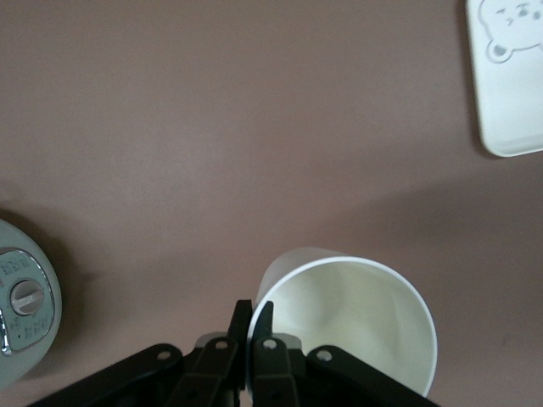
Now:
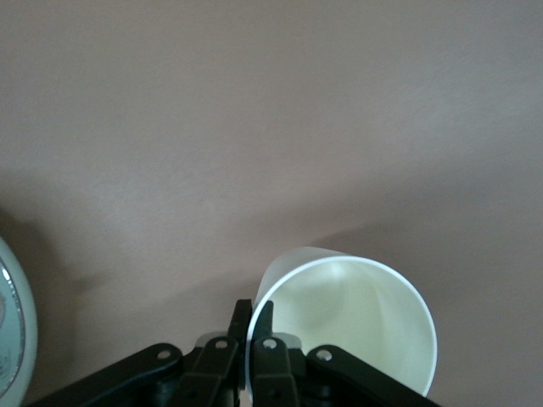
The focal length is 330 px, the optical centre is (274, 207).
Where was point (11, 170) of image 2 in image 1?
[44, 206]
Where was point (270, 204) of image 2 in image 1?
[199, 239]
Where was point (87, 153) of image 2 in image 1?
[88, 198]
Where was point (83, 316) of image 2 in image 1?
[87, 295]
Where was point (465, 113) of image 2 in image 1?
[334, 188]
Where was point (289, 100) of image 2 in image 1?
[215, 173]
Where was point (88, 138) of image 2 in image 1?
[88, 189]
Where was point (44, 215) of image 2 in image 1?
[63, 234]
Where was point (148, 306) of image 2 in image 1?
[124, 293]
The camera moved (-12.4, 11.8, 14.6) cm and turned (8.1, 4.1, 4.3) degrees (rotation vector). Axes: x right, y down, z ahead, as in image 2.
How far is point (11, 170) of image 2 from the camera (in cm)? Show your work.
In image 1: (44, 206)
Lens distortion: small
Corrected for the turn = (44, 206) rotated by (-8.1, -4.1, -4.3) degrees = (6, 274)
Parallax in y = 274 - 170 = 104 px
Pixels from centre = 274 - 207 = 67 px
Depth = (focal length * move down - pixels from centre * move ahead) / parallax = (330 * 11.8 - 67 * 14.6) / 104 = (3894 - 978.2) / 104 = 2915.8 / 104 = 28.0 cm
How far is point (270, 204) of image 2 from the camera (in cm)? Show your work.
In image 1: (199, 239)
Lens distortion: small
Corrected for the turn = (199, 239) rotated by (-8.1, -4.1, -4.3) degrees = (176, 295)
Parallax in x = 176 - 270 = -94 px
Pixels from centre = 176 - 274 = -98 px
Depth = (focal length * move right - pixels from centre * move ahead) / parallax = (330 * (-12.4) - (-98) * 14.6) / (-94) = (-4092 - (-1430.8)) / (-94) = -2661.2 / (-94) = 28.3 cm
